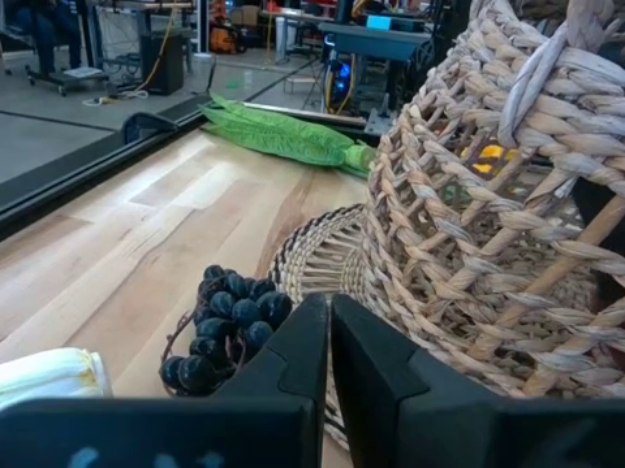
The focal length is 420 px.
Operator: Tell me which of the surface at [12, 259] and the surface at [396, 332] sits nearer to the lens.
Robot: the surface at [396, 332]
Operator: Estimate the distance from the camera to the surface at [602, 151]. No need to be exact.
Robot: approx. 133 mm
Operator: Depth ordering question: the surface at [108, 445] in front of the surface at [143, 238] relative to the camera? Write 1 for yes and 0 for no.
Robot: 1
